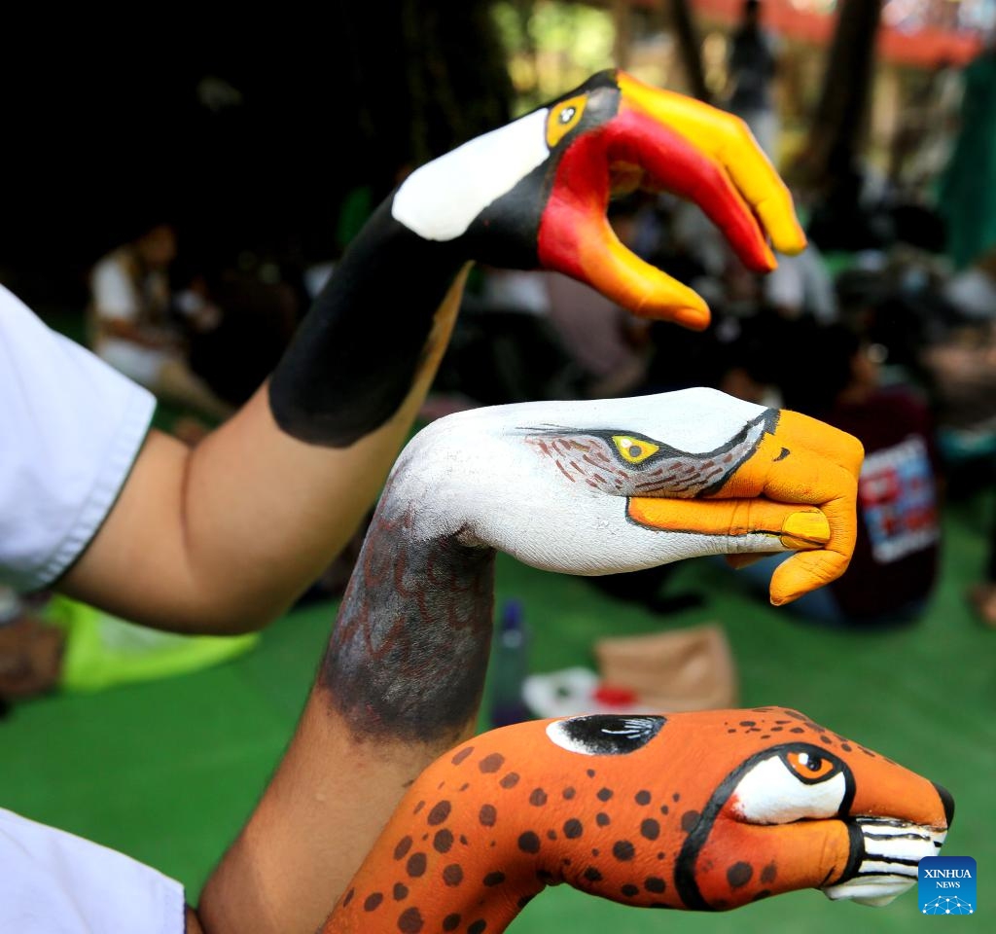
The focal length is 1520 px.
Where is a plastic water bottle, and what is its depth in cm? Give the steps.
Location: (509, 666)
Endpoints: (506, 725), (512, 599)
Apparent span = √((512 - 506)² + (725 - 599)²) = 126 px
Real span ≈ 20.0 cm
Depth = focal length × real span / apparent span = 1520 × 20.0 / 126 = 241.3 cm
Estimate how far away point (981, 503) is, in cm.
357.2
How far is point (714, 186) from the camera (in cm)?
110.3
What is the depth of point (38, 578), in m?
1.301
